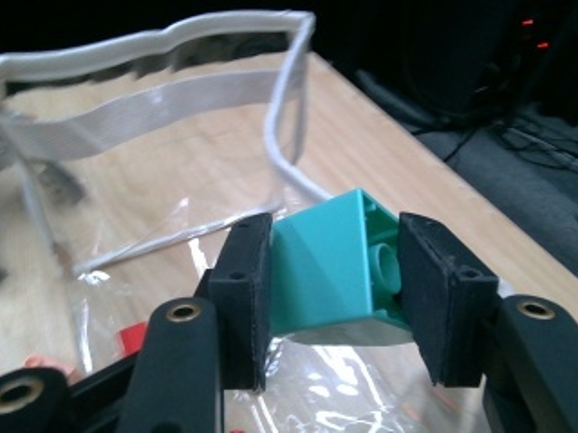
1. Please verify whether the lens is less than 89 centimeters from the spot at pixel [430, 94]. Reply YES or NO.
NO
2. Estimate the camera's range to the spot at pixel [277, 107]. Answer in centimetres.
18.2 centimeters
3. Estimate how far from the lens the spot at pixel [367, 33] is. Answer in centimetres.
151.3 centimeters
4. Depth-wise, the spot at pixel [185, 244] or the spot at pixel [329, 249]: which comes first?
the spot at pixel [329, 249]
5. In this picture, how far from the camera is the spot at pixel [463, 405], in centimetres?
29.4 centimeters
